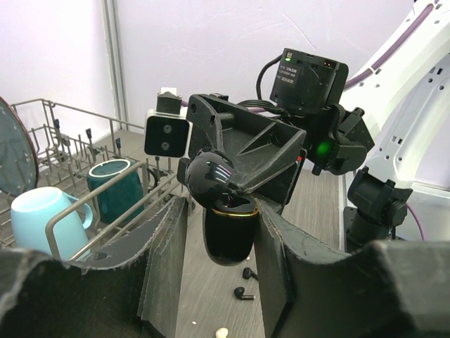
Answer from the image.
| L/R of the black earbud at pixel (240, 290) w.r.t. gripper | right |
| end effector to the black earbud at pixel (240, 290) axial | 44 millimeters |
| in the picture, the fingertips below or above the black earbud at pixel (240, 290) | above |
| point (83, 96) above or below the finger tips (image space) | above |
